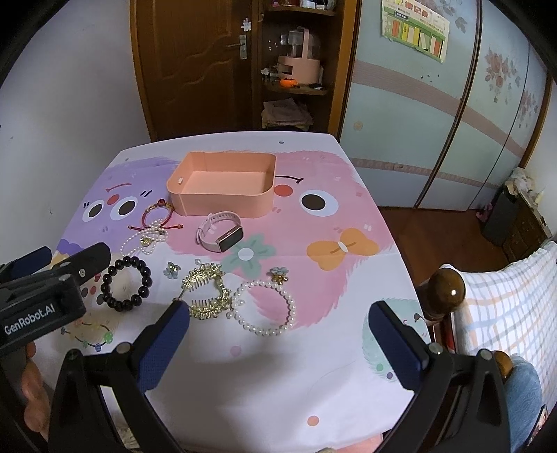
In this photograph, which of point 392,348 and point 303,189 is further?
point 303,189

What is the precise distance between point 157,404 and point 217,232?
25.1cm

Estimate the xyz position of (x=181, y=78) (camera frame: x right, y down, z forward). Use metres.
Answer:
(-0.688, -1.136, 1.067)

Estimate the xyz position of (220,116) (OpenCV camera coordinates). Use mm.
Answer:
(-439, -928, 1370)

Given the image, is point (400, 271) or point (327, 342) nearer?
point (327, 342)

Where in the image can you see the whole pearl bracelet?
[265,308]

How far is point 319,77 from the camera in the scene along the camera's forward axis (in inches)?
32.31

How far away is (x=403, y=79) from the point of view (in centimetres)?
65.6

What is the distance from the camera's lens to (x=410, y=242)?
1.19 meters

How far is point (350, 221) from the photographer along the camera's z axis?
1.104ft

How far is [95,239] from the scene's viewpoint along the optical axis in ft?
0.94

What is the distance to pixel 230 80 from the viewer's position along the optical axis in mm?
1151

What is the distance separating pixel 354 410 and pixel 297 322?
0.416ft

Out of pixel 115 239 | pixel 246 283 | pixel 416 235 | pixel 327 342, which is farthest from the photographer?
pixel 416 235

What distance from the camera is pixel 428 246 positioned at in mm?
1180

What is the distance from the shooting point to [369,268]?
0.917ft

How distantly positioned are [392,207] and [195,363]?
152.8 cm

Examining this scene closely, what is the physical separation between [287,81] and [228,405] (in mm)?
1081
